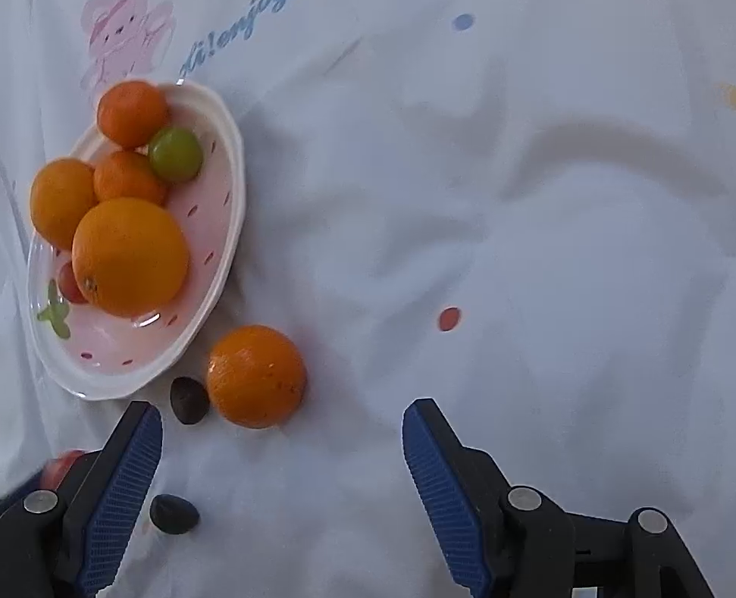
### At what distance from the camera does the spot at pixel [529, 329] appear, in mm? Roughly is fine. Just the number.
161

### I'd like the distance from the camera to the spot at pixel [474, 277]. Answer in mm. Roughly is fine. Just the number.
176

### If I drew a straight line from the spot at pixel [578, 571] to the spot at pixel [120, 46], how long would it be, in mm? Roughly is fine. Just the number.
415

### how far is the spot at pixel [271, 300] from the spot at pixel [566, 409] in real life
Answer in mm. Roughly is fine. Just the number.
135

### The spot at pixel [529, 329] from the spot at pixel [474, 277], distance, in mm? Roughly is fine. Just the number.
30

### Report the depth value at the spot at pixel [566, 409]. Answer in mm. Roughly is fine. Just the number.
146

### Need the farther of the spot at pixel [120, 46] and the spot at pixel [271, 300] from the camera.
spot at pixel [120, 46]

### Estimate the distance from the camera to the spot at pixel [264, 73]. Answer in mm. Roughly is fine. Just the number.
230

